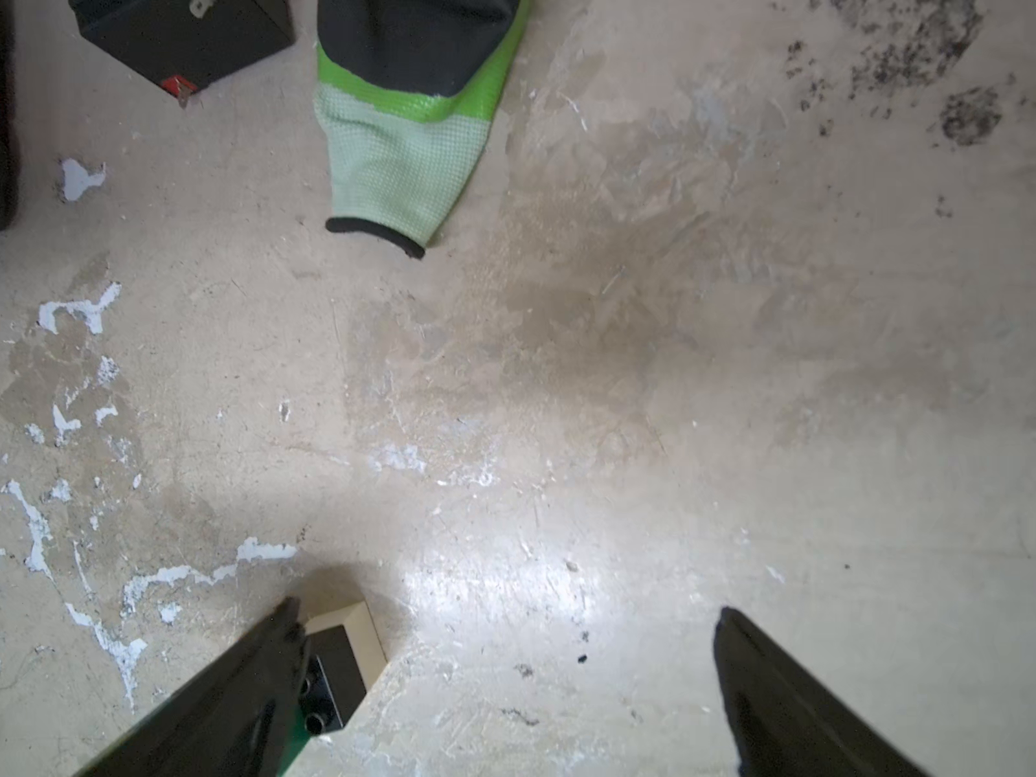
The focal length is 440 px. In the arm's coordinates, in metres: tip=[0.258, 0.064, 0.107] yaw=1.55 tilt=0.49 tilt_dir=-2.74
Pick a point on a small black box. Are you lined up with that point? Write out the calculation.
Small black box: pixel (185, 41)
Going straight down, the gripper lands at: (550, 504)
Gap right in the picture ≈ -0.157 m
Gap up in the picture ≈ 0.187 m
Picture right, in the arm's axes = (cos(yaw), sin(yaw)) = (cos(1.55), sin(1.55)) = (0.021, 1.000)
Picture up, in the arm's axes = (-sin(yaw), cos(yaw)) = (-1.000, 0.021)
Move = gap right · picture right + gap up · picture up = -0.157 · (0.021, 1.000) + 0.187 · (-1.000, 0.021) = (-0.190, -0.153) m
Target = tip + move = (0.258, 0.064) + (-0.190, -0.153) = (0.068, -0.089) m
Length of the move = √((-0.190)² + (-0.153)²) = 0.244 m
Lined up (within 0.02 m)? 0.244 ≥ 0.02, so no
